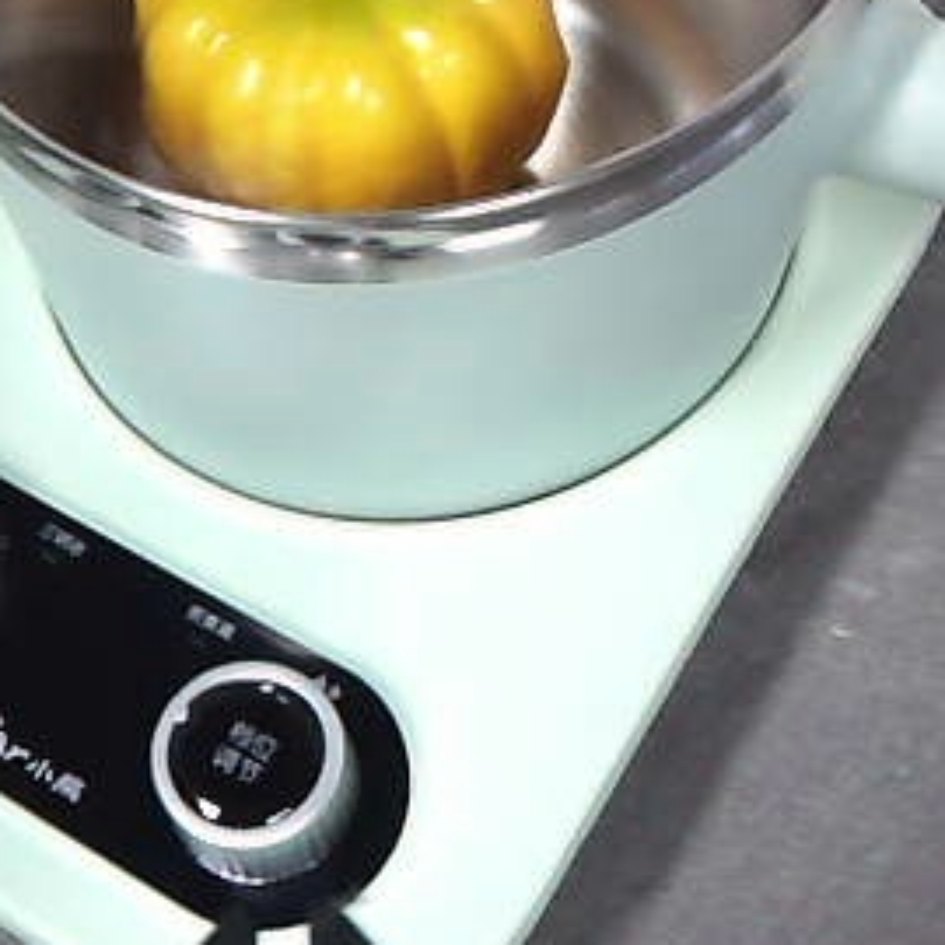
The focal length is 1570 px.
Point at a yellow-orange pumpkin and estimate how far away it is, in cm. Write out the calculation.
Location: (351, 29)
Edge pixels: (138, 24), (558, 24)
Apparent size = 558 - 138 = 420 px
True size ≈ 7.7 cm
Depth = focal length · true size / apparent size = 1570 · 7.7 / 420 = 28.8 cm
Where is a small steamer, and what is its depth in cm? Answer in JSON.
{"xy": [460, 348], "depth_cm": 24.0}
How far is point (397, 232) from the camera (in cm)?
21.4
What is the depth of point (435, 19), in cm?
28.0
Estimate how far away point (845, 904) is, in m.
0.311
